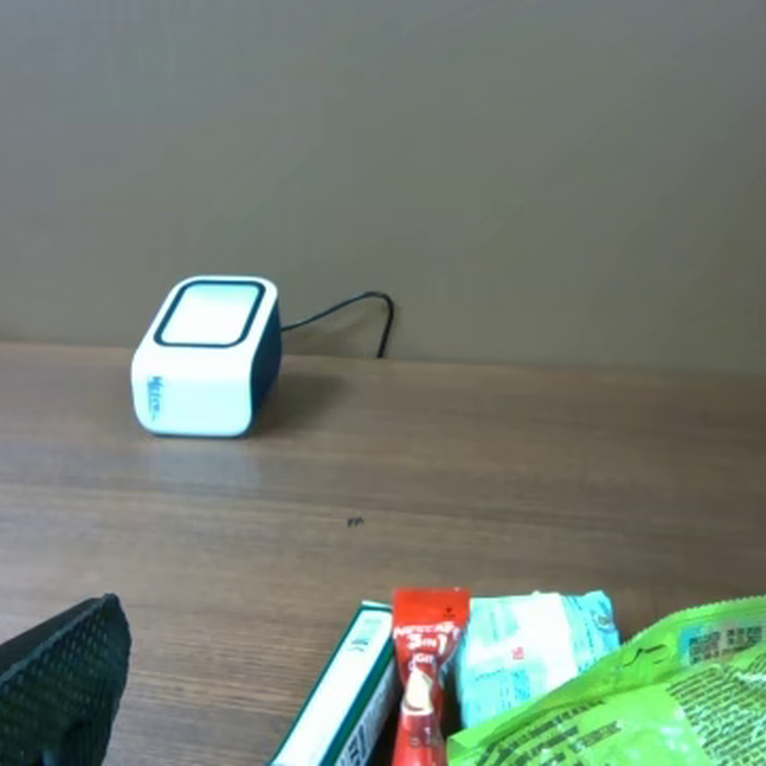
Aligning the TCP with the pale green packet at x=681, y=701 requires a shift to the right.
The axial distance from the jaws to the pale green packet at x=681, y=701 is 3.7 in.
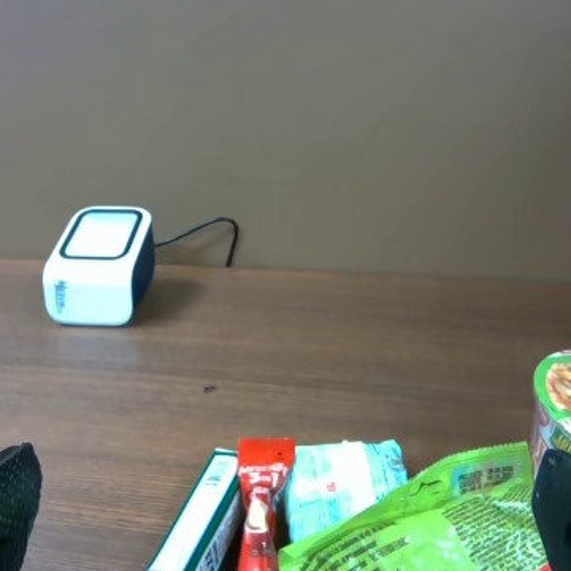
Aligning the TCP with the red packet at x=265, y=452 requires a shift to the left.
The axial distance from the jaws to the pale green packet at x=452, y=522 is 3.7 in.
